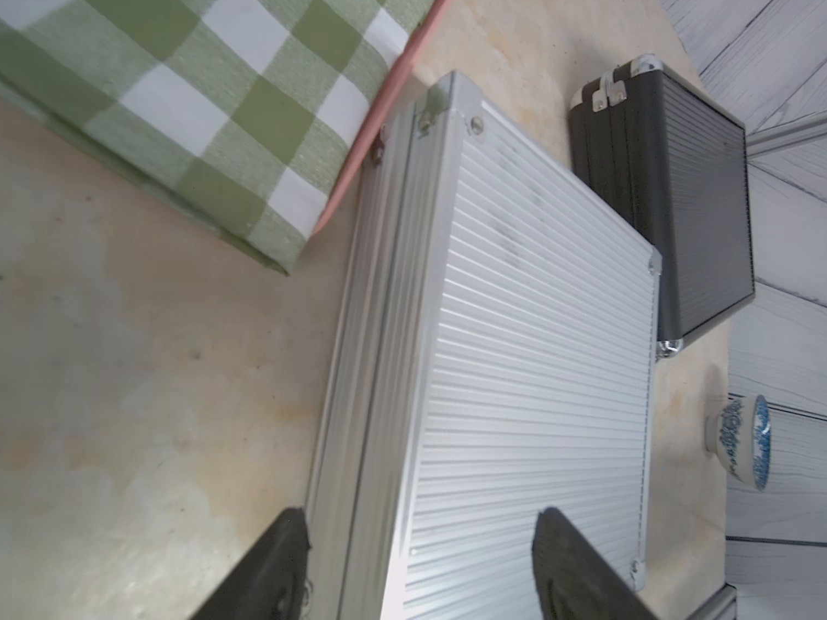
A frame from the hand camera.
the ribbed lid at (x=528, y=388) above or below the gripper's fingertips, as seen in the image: above
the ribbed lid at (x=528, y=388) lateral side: right
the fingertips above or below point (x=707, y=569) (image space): above
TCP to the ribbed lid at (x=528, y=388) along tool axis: 6.4 centimeters
